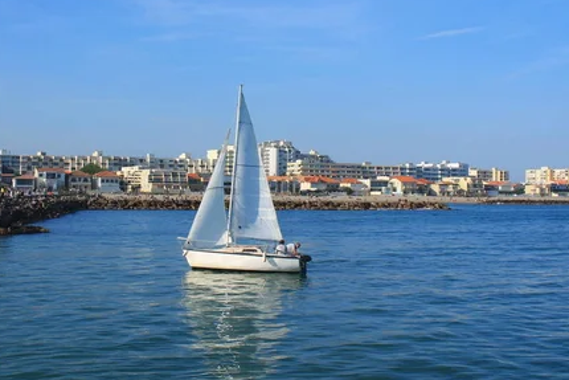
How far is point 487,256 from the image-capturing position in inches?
1401

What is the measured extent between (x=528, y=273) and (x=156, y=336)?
17.5m

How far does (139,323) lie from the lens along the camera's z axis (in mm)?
16822

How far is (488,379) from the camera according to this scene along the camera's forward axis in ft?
41.8

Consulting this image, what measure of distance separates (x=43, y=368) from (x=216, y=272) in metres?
13.4

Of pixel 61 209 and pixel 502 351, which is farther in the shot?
pixel 61 209

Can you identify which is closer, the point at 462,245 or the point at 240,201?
the point at 240,201

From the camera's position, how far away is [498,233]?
54628mm

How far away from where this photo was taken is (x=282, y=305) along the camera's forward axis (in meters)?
20.0

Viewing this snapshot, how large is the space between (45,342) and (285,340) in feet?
15.9

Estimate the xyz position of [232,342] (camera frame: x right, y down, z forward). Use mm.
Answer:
(-1084, 3149, 15402)

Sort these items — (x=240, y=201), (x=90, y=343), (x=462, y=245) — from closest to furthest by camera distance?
(x=90, y=343)
(x=240, y=201)
(x=462, y=245)

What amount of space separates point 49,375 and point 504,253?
29.0 metres

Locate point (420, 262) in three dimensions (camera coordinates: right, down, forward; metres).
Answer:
(5.74, 3.08, 31.72)

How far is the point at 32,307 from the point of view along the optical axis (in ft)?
60.7

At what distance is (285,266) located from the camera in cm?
2535

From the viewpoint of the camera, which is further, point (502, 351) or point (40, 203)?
point (40, 203)

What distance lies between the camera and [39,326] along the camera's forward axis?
53.2ft

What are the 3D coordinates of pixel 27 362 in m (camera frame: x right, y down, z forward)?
(-4.56, 3.05, 13.08)

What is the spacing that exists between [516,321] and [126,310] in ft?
31.3

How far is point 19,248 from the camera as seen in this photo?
34.2 metres

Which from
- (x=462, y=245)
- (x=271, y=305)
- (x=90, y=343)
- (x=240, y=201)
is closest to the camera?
(x=90, y=343)

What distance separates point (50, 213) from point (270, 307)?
167 ft
